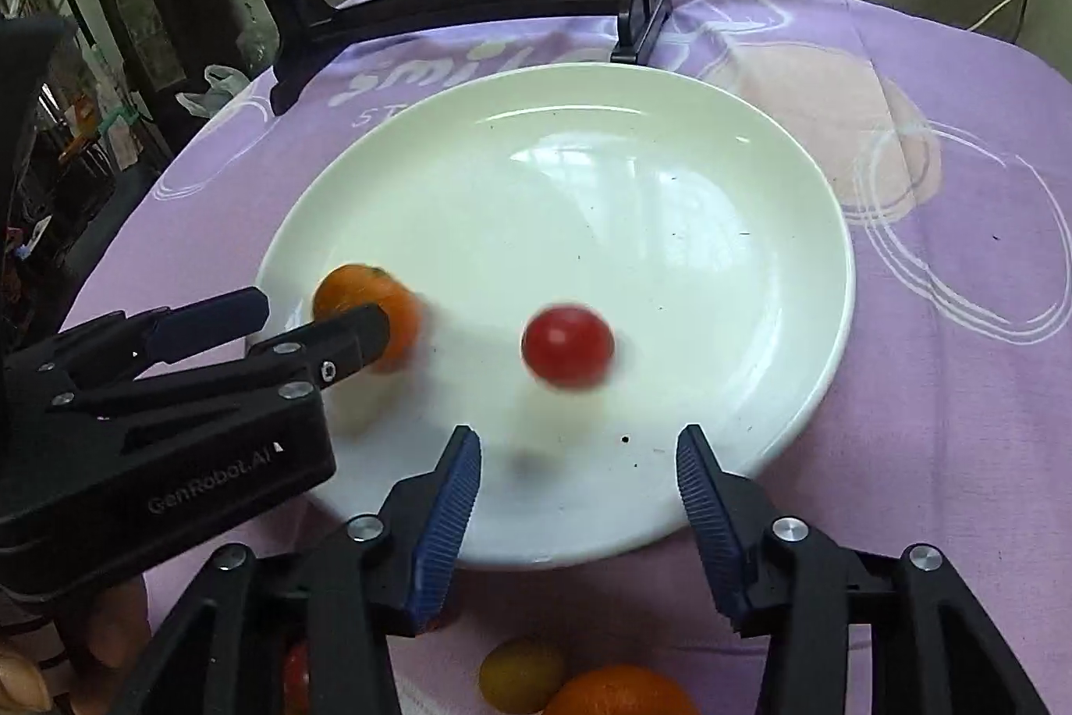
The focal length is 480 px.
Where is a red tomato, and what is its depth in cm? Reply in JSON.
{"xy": [568, 346], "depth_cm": 15.8}
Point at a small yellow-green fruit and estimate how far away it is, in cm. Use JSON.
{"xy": [521, 674], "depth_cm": 11.0}
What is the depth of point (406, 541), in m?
0.074
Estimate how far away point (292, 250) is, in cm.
20.8
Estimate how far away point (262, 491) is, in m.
0.074
